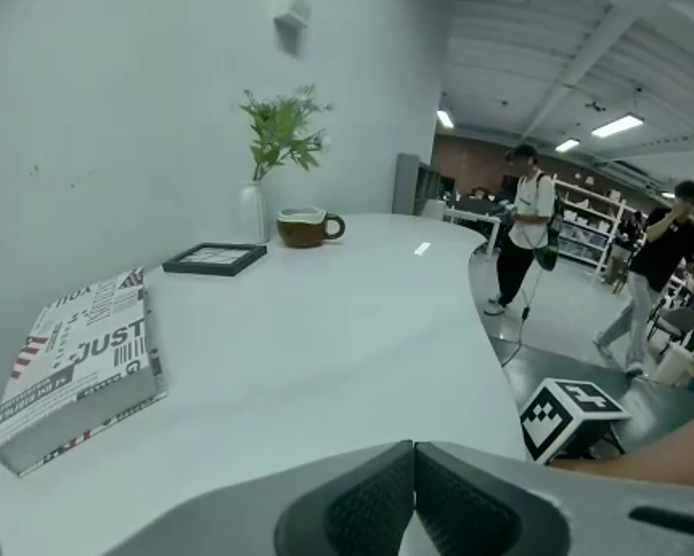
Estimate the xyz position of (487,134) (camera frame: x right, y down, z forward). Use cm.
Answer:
(276.2, -321.9, 438.5)

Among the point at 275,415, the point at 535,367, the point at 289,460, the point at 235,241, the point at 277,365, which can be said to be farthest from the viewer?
the point at 535,367

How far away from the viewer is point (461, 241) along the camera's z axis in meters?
0.657

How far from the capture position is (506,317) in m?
1.990

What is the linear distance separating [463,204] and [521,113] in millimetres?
2067

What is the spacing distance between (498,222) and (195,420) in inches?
172.73

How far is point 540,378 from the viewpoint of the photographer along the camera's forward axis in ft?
3.400

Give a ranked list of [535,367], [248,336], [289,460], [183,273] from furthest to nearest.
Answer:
[535,367] → [183,273] → [248,336] → [289,460]

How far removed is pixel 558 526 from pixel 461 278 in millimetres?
410

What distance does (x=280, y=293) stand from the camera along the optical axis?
335mm

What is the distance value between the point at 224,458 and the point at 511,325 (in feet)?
7.759

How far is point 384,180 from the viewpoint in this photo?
133.1cm

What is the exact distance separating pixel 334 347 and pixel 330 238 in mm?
336

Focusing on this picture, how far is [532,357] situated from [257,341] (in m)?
1.664

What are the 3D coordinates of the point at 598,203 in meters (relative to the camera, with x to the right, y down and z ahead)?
(5.260, -1.988, 3.561)

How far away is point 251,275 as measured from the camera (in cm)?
38.5

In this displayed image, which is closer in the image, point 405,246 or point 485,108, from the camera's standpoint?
point 405,246

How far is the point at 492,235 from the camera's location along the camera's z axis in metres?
3.760

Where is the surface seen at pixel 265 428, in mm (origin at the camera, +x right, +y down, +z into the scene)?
(-61, 101, 151)

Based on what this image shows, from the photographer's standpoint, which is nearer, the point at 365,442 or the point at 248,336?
the point at 365,442

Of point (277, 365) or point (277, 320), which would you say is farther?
point (277, 320)

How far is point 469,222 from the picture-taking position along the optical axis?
402.1 cm

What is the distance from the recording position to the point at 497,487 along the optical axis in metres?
0.043
